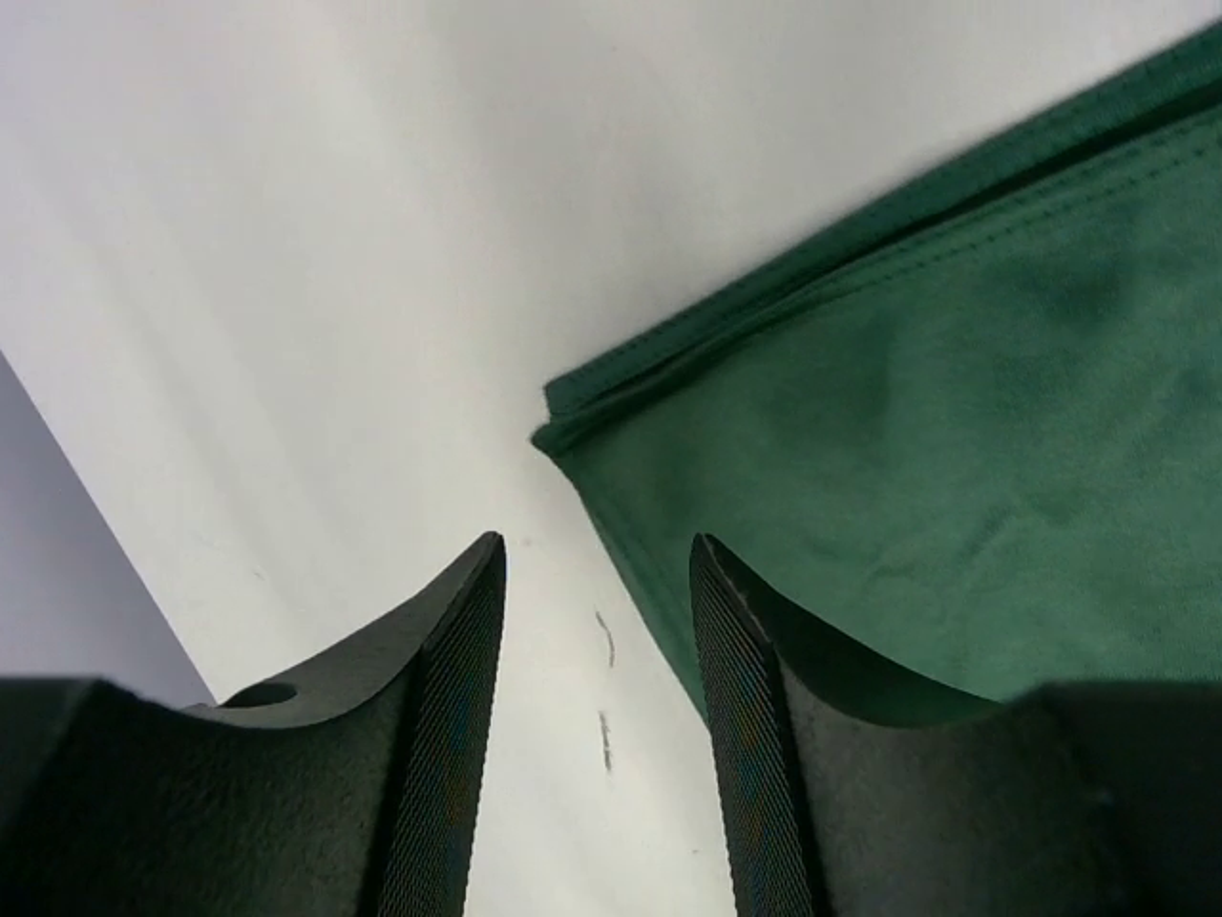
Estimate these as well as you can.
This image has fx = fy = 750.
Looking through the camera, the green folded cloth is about 155mm away.
